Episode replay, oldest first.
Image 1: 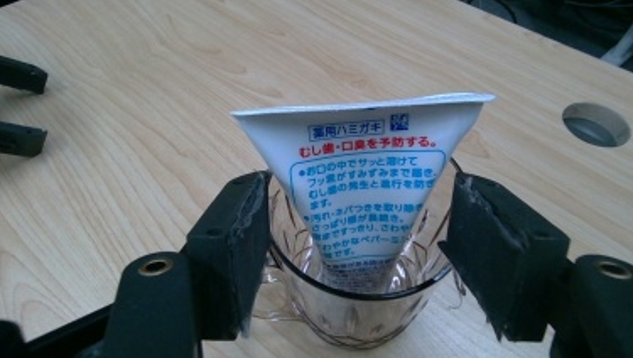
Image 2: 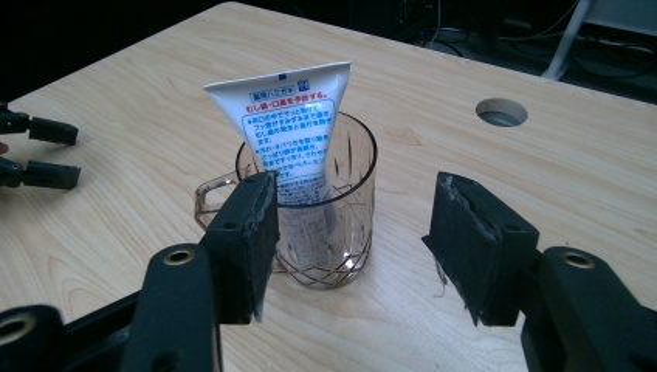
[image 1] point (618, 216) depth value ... 23.3 centimeters
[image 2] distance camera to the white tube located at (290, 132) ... 15.1 centimeters
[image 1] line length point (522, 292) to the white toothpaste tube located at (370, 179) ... 4.4 centimeters
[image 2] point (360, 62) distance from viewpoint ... 44.1 centimeters
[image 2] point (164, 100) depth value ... 42.8 centimeters
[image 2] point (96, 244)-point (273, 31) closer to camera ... point (96, 244)
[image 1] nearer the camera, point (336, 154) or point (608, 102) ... point (336, 154)
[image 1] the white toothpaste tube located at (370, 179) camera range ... 9.8 centimeters
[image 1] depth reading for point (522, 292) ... 7.1 centimeters
